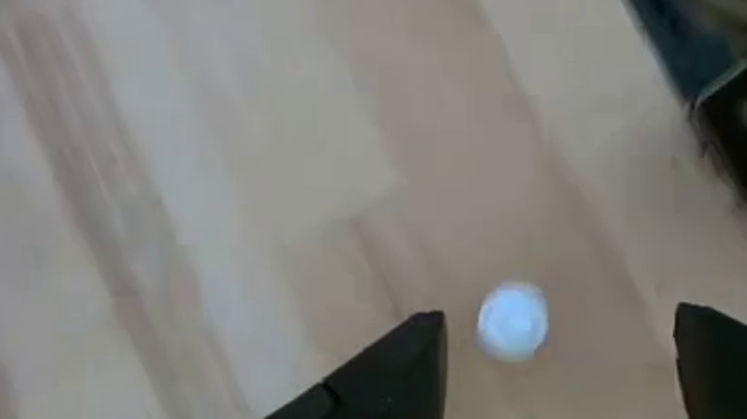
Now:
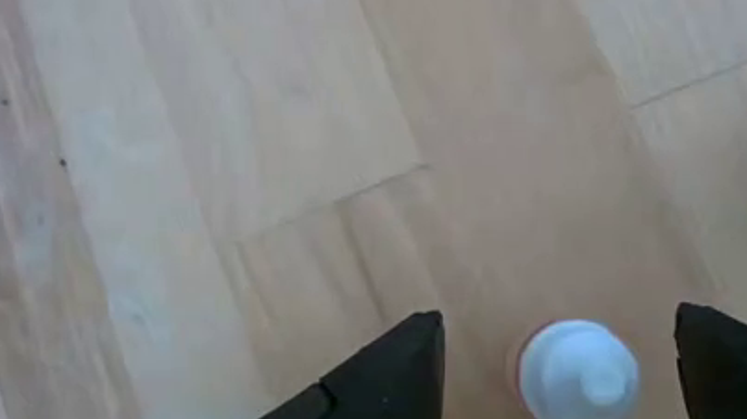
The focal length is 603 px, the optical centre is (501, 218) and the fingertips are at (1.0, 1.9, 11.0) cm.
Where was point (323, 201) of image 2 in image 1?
[337, 215]
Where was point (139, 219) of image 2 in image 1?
[216, 238]
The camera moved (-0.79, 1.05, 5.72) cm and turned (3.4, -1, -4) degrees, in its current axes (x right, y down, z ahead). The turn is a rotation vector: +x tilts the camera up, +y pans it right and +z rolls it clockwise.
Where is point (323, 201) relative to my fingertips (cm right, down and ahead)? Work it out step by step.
Match in image 1: (337, 215)
Lens distortion: small
Corrected for the turn = (337, 215) rotated by (-3.4, 1, 4) degrees = (347, 240)
Disparity in y = 240 − 201 = 39 px
Pixels from centre = 240 − 218 = 22 px
Depth = (focal length × move down − pixels from centre × move ahead) ÷ disparity = (603 × 1.05 − 22 × 5.72) ÷ 39 = (633.15 − 125.84) ÷ 39 = 507.31 ÷ 39 = 13.0 cm
Right of the camera = (x − centre x) × depth ÷ focal length = (323 − 501) × 13.0 ÷ 603 = -3.8 cm
Down from the camera = (y − centre y) × depth ÷ focal length = (201 − 218) × 13.0 ÷ 603 = -0.4 cm
Offset = (right, down, depth) − fingertips = (-3.8, -0.4, 13.0) − (1.0, 1.9, 11.0) = (-4.8, -2.3, 2.0) cm
Between the fingers? no
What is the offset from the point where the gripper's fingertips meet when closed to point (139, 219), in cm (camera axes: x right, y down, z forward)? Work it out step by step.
Match in image 1: (216, 238)
Lens distortion: small
Corrected for the turn = (216, 238) rotated by (-3.4, 1, 4) degrees = (226, 254)
Disparity in x = 226 − 139 = 87 px
Pixels from centre = 226 − 501 = -275 px
Depth = (focal length × move right − pixels from centre × move ahead) ÷ disparity = (603 × (-0.79) − (-275) × 5.72) ÷ 87 = (-476.37 − (-1573)) ÷ 87 = 1096.63 ÷ 87 = 12.6 cm
Right of the camera = (x − centre x) × depth ÷ focal length = (139 − 501) × 12.6 ÷ 603 = -7.6 cm
Down from the camera = (y − centre y) × depth ÷ focal length = (219 − 218) × 12.6 ÷ 603 = 0.0 cm
Offset = (right, down, depth) − fingertips = (-7.6, 0.0, 12.6) − (1.0, 1.9, 11.0) = (-8.6, -1.9, 1.6) cm
Between the fingers? no
